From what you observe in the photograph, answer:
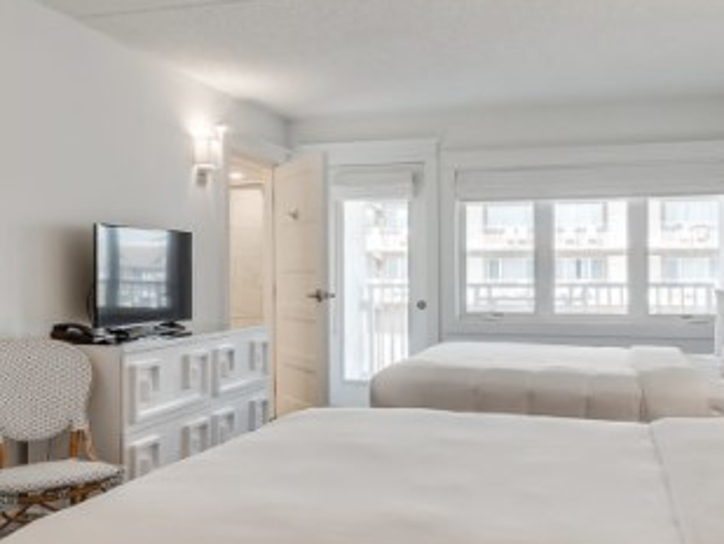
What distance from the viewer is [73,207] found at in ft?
13.6

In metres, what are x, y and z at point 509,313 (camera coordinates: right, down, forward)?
(1.17, 0.34, 6.24)

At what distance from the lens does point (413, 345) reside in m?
6.45

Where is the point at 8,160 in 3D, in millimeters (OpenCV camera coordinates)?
(-1592, -486, 3739)

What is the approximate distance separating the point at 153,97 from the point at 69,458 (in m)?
2.28

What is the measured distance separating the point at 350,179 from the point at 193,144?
5.53 feet

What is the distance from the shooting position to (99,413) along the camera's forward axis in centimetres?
373

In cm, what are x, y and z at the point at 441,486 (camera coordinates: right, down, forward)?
(19, 50, 182)

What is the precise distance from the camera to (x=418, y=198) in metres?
6.46

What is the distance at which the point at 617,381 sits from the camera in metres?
3.66

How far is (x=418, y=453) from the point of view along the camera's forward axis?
2.14m

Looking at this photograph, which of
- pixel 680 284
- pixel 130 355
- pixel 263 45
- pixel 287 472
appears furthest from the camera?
pixel 680 284

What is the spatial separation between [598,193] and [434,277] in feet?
4.63

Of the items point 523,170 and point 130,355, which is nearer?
point 130,355

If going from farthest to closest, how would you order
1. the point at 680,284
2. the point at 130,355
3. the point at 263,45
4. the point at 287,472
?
the point at 680,284, the point at 263,45, the point at 130,355, the point at 287,472

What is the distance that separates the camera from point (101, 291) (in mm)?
4035

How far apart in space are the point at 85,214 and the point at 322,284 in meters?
2.38

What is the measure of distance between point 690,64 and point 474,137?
1765 millimetres

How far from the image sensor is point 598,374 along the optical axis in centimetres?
376

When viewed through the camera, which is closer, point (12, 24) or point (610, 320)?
point (12, 24)

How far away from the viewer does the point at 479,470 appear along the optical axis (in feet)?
6.44

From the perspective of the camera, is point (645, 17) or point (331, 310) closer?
point (645, 17)

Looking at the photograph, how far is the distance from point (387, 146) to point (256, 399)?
250cm
